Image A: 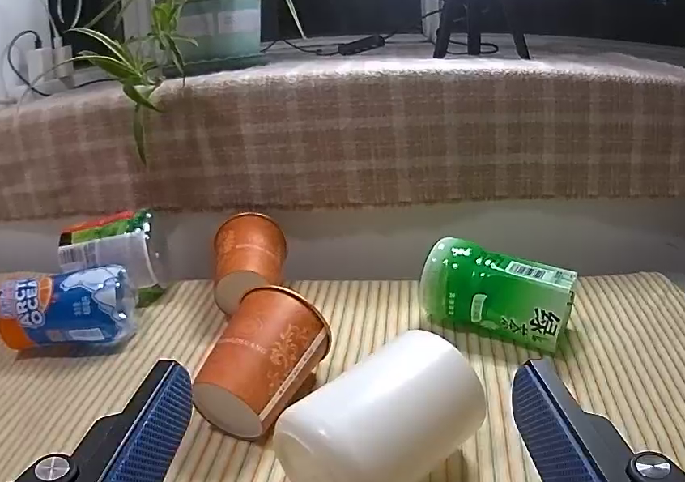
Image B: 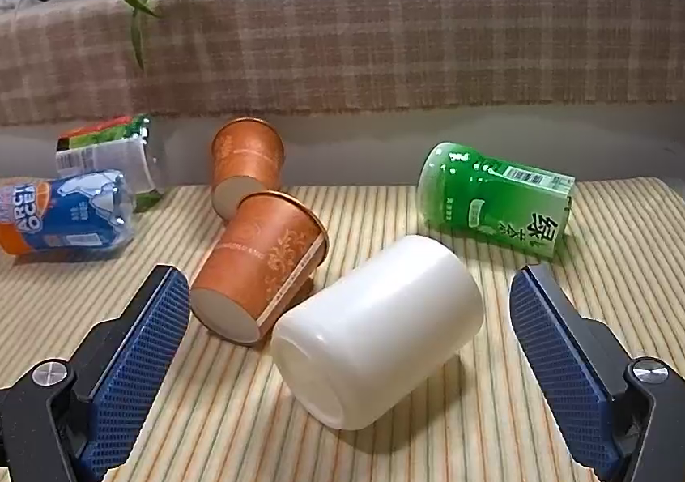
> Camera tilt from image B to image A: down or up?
up
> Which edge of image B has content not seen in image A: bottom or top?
bottom
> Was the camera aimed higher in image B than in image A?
no
